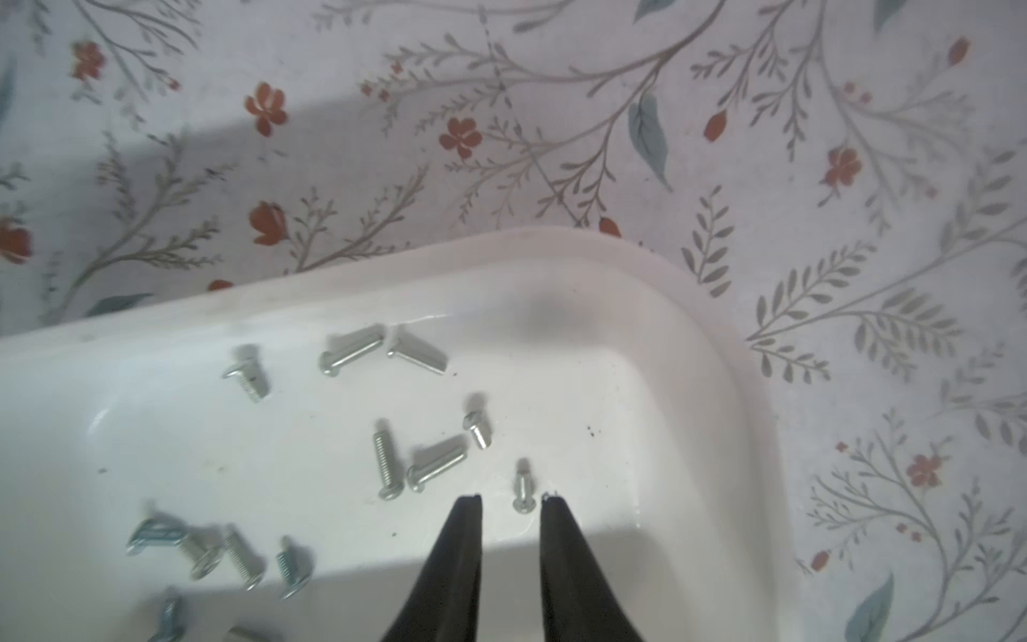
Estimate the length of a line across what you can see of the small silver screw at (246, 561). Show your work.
Actual span ≈ 2.5 cm
Edge pixels: (229, 526), (257, 584)
Apparent span = √((257 − 229)² + (584 − 526)²) = 64 px
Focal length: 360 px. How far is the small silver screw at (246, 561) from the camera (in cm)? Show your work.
Distance from the camera = focal length × actual span / apparent span = 360 × 2.5 / 64 = 14.1 cm
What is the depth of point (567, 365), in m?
0.137
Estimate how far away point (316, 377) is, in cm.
14.0
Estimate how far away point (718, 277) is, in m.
0.135
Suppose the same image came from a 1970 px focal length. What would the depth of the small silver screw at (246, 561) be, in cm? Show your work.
Distance from the camera = focal length × actual span / apparent span = 1970 × 2.5 / 64 = 77.0 cm
